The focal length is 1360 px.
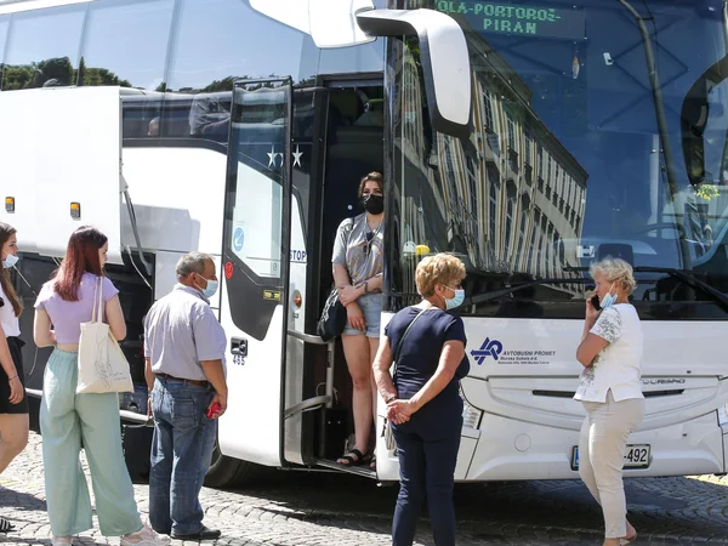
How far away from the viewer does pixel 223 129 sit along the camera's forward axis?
31.1 feet

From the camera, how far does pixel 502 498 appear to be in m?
10.0

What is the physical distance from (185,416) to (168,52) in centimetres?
349

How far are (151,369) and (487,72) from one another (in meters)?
2.62

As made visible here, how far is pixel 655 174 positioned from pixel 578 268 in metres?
0.79

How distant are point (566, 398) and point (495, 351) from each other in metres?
0.58

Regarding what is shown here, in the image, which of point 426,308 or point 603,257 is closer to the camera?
point 426,308

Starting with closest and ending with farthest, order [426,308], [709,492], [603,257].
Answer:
[426,308] < [603,257] < [709,492]

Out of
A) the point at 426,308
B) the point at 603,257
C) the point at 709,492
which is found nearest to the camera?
the point at 426,308

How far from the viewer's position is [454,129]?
6981 mm

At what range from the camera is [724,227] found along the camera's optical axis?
27.7 feet

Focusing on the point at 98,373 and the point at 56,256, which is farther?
the point at 56,256

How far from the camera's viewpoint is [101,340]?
23.7 ft

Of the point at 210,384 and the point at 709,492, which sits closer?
the point at 210,384

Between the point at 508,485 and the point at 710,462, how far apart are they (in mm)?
2384

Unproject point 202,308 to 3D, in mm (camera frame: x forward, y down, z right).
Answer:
(7645, 201, -909)

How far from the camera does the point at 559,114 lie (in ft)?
26.5

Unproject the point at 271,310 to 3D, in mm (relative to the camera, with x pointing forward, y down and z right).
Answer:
(8941, 243, -609)

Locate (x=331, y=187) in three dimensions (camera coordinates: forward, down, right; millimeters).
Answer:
(8778, -552, -207)

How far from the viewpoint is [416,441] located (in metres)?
6.84

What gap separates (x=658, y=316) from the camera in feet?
26.9

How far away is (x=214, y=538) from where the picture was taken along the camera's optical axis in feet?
25.8

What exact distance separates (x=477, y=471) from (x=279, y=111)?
8.93 ft
